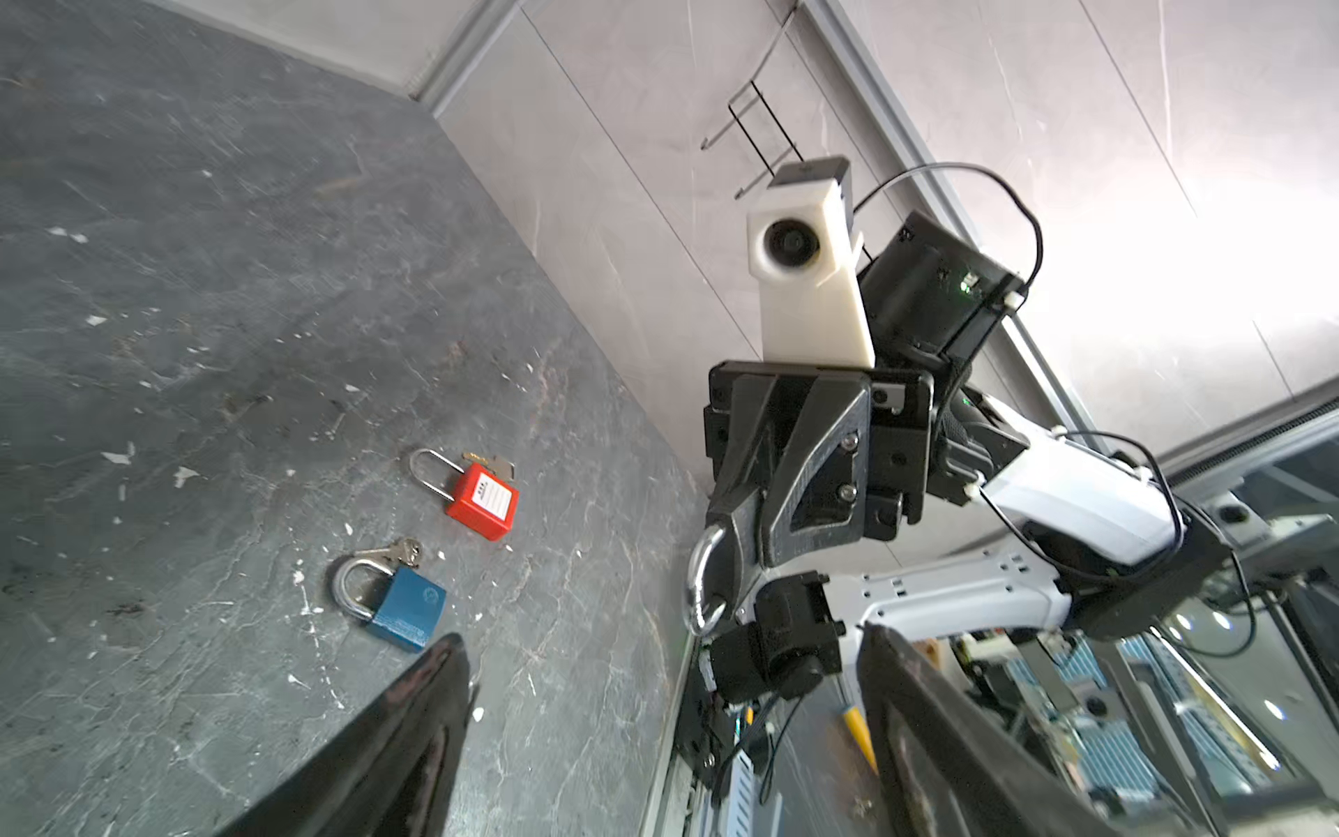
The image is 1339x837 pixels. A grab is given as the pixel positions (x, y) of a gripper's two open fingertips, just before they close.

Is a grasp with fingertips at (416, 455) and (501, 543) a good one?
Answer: Yes

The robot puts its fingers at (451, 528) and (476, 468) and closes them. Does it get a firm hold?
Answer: Yes

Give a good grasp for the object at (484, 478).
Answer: [[439, 541], [489, 462]]

